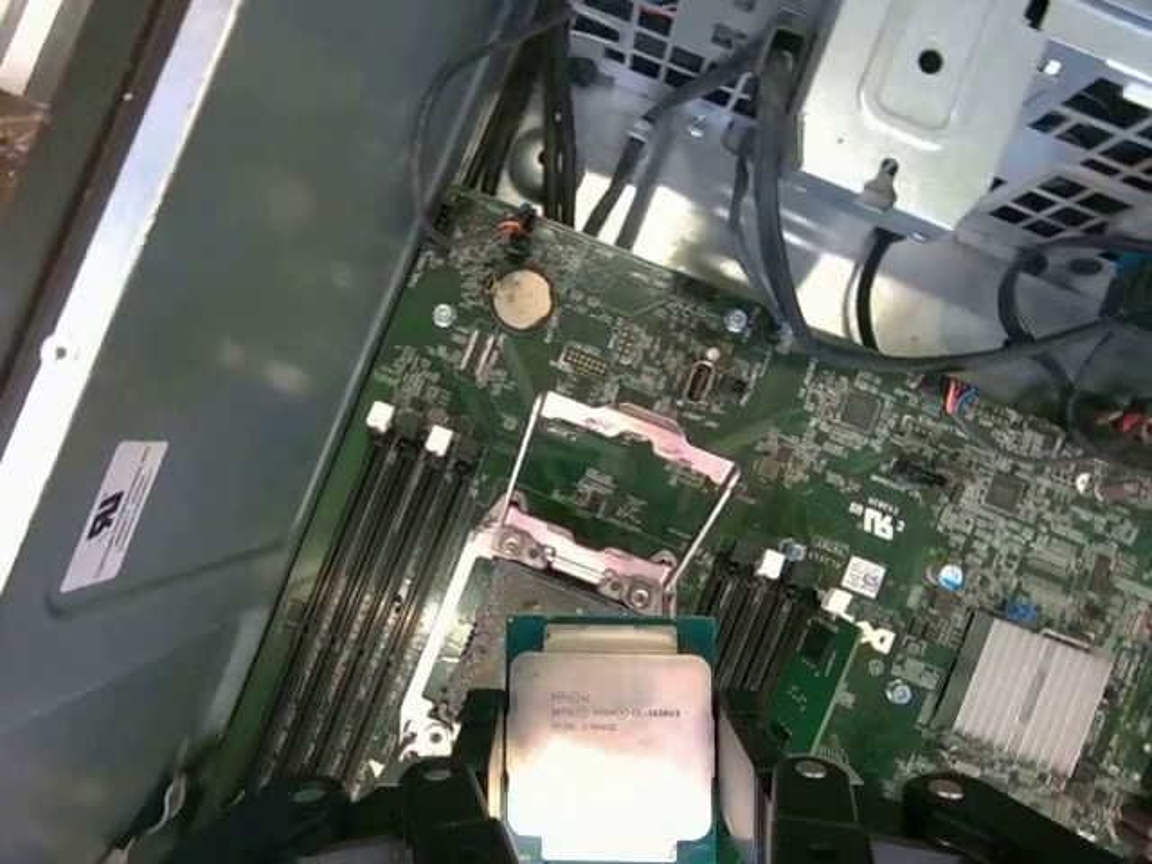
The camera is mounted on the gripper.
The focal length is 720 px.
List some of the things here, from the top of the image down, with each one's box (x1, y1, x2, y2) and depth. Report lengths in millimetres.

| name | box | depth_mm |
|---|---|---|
| black cable | [410, 7, 572, 248] | 234 |
| black cable | [553, 31, 580, 227] | 255 |
| black cable | [583, 40, 763, 236] | 219 |
| black cable | [463, 40, 542, 194] | 261 |
| black cable | [540, 45, 562, 221] | 257 |
| black cable | [749, 52, 1152, 373] | 180 |
| green computer motherboard | [209, 223, 1152, 848] | 247 |
| black cable | [855, 227, 902, 351] | 253 |
| black cable | [997, 236, 1152, 340] | 236 |
| black cable | [997, 250, 1091, 452] | 236 |
| black cable | [1064, 333, 1152, 472] | 242 |
| black cable | [949, 407, 1098, 466] | 247 |
| silver finned heatsink | [936, 614, 1112, 776] | 236 |

